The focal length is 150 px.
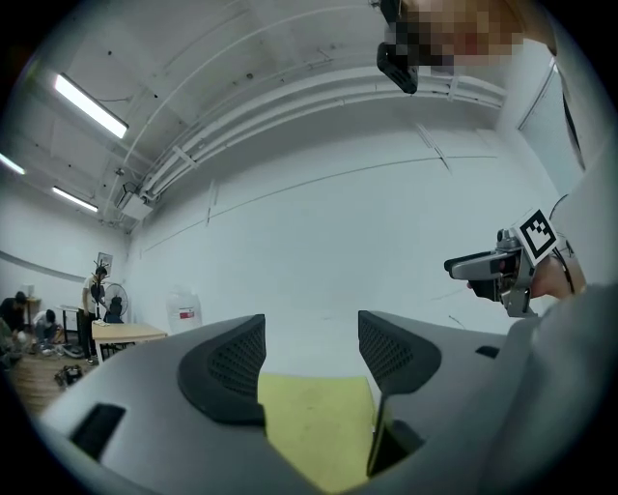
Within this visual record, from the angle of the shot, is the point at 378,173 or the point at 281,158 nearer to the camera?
the point at 378,173

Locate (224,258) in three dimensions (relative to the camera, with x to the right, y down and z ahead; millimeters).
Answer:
(-833, 129, 1286)

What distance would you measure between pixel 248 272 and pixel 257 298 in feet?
0.773

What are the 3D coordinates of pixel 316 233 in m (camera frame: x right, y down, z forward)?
(0.042, -0.090, 1.099)

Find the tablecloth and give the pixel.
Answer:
(314, 425)

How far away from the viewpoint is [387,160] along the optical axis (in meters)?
1.122

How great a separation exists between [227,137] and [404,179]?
5.685ft

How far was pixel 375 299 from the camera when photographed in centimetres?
85.8

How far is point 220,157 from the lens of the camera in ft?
6.347

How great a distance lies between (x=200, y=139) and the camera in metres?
1.104

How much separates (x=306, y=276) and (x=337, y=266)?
232mm

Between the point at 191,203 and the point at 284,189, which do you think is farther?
the point at 191,203

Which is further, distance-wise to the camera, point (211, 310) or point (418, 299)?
point (211, 310)

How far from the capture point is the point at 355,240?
1.003 metres

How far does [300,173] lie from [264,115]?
26.23 inches

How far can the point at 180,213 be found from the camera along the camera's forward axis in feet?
5.997

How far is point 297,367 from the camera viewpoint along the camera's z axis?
844 mm

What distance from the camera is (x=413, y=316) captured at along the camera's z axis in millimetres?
757
